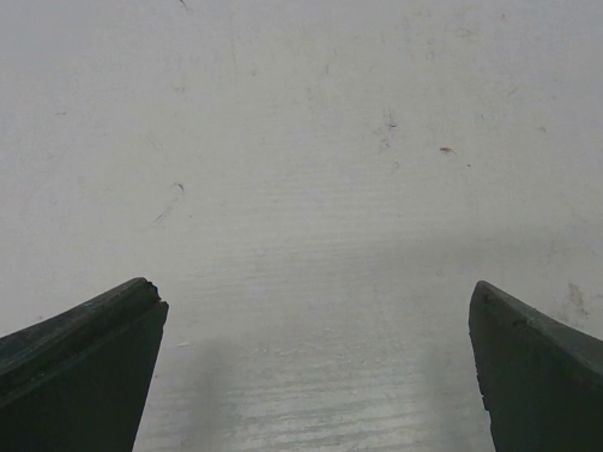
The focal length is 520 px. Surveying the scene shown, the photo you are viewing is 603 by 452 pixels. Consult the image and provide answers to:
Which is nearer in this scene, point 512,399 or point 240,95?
point 512,399

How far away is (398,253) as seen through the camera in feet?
0.664

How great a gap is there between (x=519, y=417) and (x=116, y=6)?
27.5 centimetres

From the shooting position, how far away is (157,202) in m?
0.221

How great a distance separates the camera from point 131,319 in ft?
0.413

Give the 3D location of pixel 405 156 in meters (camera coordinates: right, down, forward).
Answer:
(0.045, -0.030, 0.224)

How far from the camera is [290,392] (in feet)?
0.591

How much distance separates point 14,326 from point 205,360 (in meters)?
0.075

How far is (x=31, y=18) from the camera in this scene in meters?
0.280

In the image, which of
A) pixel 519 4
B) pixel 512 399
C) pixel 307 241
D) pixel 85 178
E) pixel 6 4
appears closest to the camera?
pixel 512 399

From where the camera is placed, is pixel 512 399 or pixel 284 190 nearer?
pixel 512 399

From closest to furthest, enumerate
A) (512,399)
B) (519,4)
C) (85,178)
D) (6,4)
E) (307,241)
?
(512,399)
(307,241)
(85,178)
(519,4)
(6,4)

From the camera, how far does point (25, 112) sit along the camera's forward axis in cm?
24.9

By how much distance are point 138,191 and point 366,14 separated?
0.478 ft

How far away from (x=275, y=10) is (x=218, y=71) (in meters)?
0.049

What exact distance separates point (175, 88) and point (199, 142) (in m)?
0.036

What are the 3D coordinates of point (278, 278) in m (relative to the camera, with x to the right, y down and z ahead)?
(-0.008, 0.020, 0.201)

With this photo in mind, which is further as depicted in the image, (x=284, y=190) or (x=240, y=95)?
(x=240, y=95)

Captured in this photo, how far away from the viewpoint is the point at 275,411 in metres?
0.178

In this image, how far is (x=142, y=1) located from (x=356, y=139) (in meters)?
0.146

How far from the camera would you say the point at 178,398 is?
18.2cm

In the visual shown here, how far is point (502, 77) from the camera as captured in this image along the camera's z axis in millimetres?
242

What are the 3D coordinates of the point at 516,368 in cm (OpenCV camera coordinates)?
(4.7, 3.2, 11.1)
